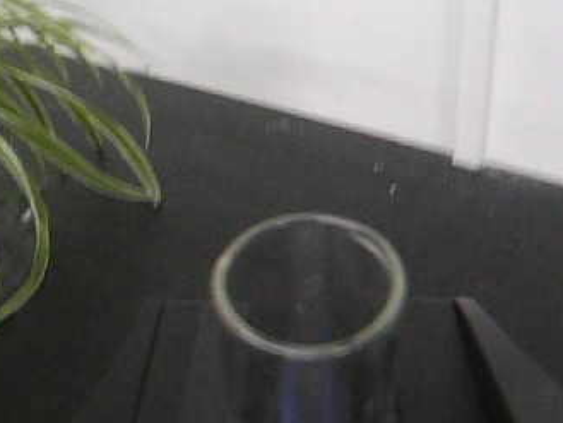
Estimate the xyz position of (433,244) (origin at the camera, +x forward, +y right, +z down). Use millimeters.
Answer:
(667, 120, 26)

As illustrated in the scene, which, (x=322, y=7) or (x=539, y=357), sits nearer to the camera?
(x=539, y=357)

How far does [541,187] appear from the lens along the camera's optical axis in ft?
2.40

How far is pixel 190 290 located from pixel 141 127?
0.911ft

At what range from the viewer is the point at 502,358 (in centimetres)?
10.0

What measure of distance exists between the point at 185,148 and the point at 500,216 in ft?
1.00

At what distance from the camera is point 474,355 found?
104mm

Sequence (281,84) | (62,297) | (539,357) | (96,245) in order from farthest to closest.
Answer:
1. (281,84)
2. (96,245)
3. (62,297)
4. (539,357)

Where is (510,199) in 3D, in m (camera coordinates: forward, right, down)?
(0.716, 0.195, -0.010)

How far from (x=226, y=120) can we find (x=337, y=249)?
0.77 m

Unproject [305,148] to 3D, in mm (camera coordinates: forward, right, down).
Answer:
(808, 23, -60)

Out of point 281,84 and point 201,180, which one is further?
point 281,84

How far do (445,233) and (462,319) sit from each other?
0.58m

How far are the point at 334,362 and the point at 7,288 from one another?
59.7 cm

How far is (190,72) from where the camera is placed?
93.0cm

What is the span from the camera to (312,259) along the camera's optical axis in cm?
10.3

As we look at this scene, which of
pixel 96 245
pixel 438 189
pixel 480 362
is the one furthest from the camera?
pixel 438 189

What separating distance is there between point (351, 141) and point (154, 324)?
71.2 cm

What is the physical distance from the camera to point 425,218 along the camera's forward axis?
27.55 inches

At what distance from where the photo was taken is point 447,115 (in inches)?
30.38

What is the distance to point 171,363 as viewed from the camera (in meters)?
0.10

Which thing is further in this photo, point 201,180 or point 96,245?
point 201,180

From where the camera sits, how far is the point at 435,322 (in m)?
0.11
